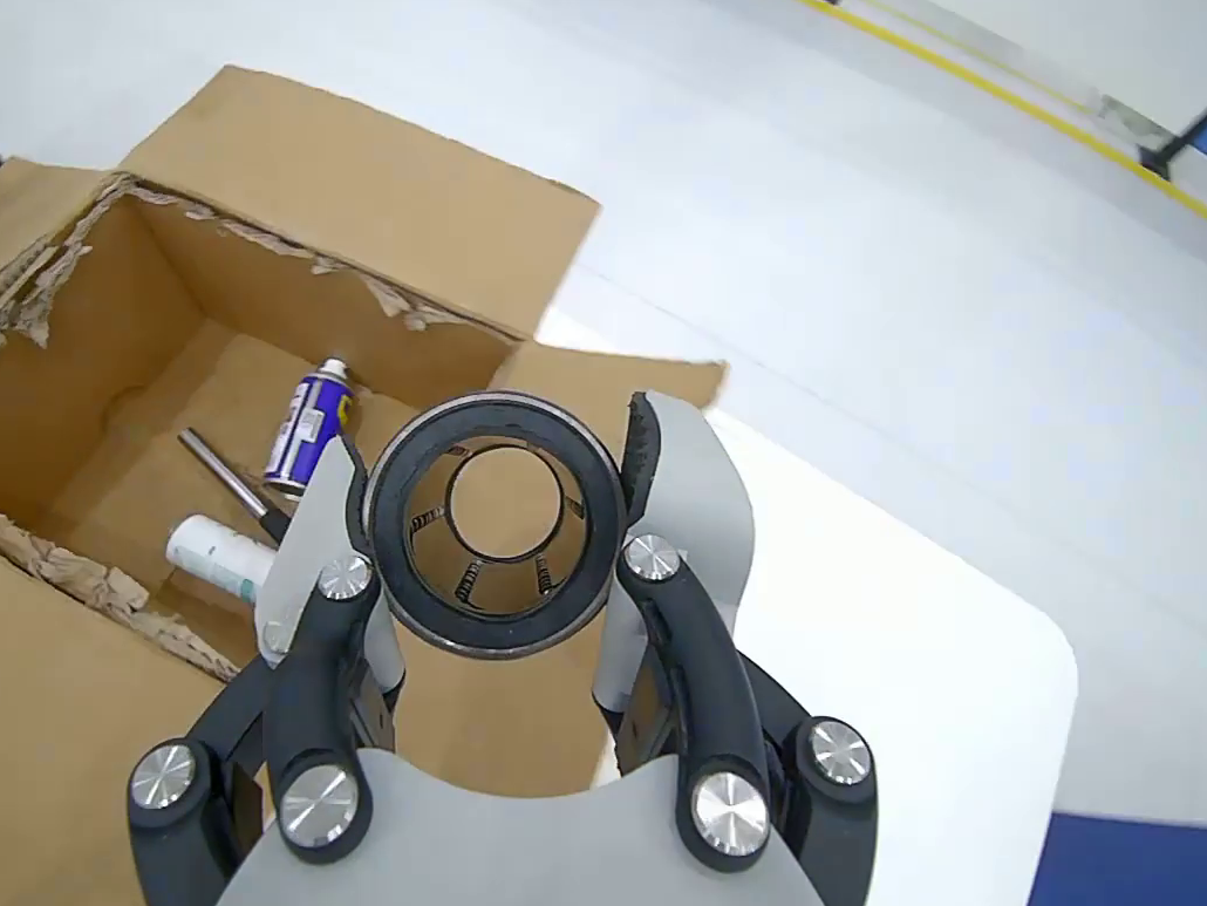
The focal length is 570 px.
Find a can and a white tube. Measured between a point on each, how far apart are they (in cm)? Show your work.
Can: pixel (311, 421), depth: about 43.1 cm
White tube: pixel (218, 552), depth: about 36.5 cm
Offset across the image: about 9.1 cm
Depth offset = 43.1 - 36.5 = 6.6 cm
Straight-line distance = sqrt(offset across the image^2 + depth offset^2) = sqrt(9.1^2 + 6.6^2) = 11.2 cm
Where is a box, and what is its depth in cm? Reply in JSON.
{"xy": [5, 645], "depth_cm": 24.9}
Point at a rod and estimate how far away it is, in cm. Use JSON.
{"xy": [222, 474], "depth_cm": 42.8}
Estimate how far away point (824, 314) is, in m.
1.504
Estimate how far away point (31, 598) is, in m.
0.258
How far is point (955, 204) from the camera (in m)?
1.797
